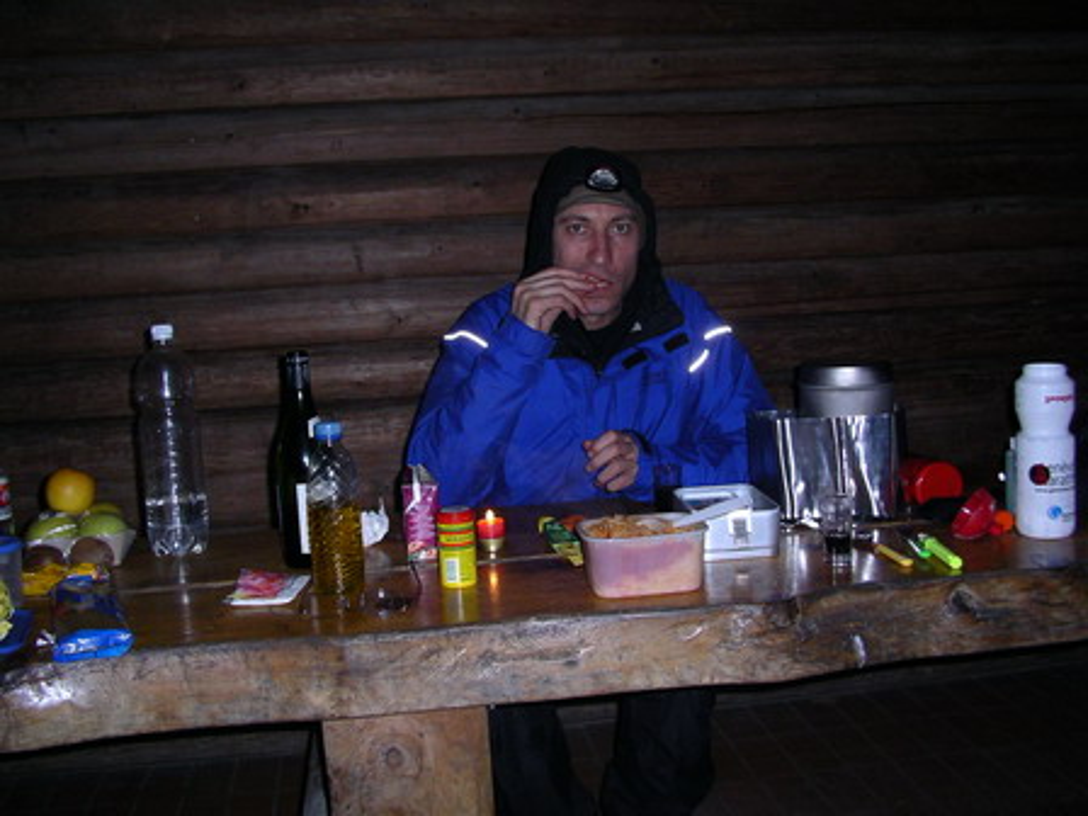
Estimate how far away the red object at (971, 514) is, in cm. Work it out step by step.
Edge pixels: (974, 490), (974, 540)
Actual span ≈ 6.5 cm
Span in the image = 540 - 490 = 50 px
Focal length ≈ 1160 px
Distance = focal length * actual span / span in the image = 1160 * 6.5 / 50 = 150.8 cm
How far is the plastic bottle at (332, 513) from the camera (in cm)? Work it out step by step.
Edge pixels: (328, 419), (340, 605)
Actual span ≈ 21.6 cm
Span in the image = sqrt((340 - 328)^2 + (605 - 419)^2) = 186 px
Distance = focal length * actual span / span in the image = 1160 * 21.6 / 186 = 134.7 cm
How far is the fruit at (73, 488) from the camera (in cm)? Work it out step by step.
Edge pixels: (44, 491), (96, 491)
Actual span ≈ 7.4 cm
Span in the image = 96 - 44 = 52 px
Distance = focal length * actual span / span in the image = 1160 * 7.4 / 52 = 165.1 cm
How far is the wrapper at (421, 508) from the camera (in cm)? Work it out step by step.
Edge pixels: (417, 465), (423, 562)
Actual span ≈ 13.0 cm
Span in the image = sqrt((423 - 417)^2 + (562 - 465)^2) = 97 px
Distance = focal length * actual span / span in the image = 1160 * 13.0 / 97 = 155.5 cm
